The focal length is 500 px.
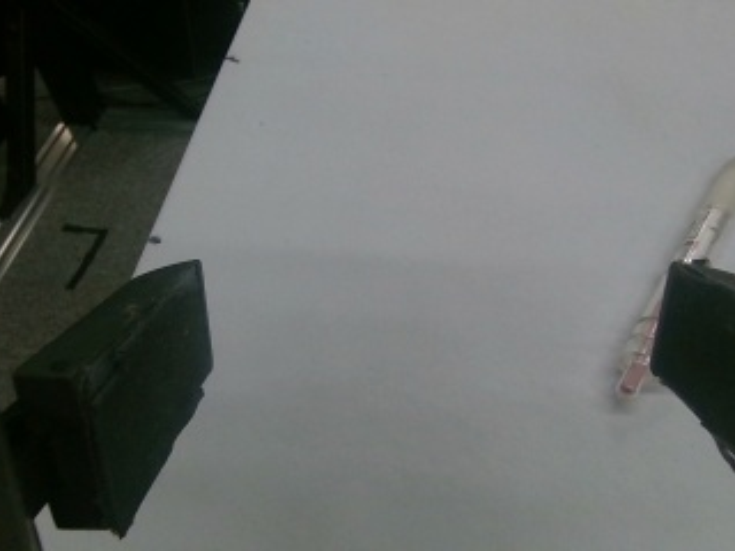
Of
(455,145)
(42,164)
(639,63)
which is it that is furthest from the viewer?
(42,164)

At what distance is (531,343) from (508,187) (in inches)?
2.88

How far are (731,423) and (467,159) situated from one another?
0.504ft

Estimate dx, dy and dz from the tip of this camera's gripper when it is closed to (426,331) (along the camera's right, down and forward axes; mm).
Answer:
(6, 11, 43)

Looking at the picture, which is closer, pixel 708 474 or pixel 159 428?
pixel 159 428

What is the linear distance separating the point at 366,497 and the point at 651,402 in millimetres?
88

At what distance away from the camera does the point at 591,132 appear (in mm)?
227

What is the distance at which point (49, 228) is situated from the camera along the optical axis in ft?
3.383

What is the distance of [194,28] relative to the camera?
122.7cm

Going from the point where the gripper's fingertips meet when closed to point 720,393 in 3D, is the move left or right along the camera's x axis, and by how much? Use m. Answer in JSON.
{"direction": "right", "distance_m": 0.043}

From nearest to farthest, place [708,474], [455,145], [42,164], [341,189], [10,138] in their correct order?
1. [708,474]
2. [341,189]
3. [455,145]
4. [10,138]
5. [42,164]

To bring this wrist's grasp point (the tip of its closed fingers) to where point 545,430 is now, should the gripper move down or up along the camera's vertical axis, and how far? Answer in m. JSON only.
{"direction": "down", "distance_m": 0.037}

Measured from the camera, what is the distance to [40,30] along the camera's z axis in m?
1.048

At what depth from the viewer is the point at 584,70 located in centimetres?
26.3

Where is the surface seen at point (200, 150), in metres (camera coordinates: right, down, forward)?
(-0.069, -0.052, 0.206)

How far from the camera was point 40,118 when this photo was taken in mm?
1199

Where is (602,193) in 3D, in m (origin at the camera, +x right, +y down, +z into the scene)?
(0.096, -0.033, 0.200)

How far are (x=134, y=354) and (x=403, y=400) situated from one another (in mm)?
87

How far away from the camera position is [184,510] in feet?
0.397

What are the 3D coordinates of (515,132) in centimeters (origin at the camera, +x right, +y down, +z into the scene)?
(6.7, -6.5, 22.5)

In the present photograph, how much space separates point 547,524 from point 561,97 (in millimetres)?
201

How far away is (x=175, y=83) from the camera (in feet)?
4.233

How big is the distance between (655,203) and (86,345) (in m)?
0.207

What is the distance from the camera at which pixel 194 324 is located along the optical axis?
0.288ft

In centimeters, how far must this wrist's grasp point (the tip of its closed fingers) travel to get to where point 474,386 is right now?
4.5

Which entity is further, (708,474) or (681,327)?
(708,474)

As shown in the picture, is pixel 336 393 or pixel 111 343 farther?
pixel 336 393
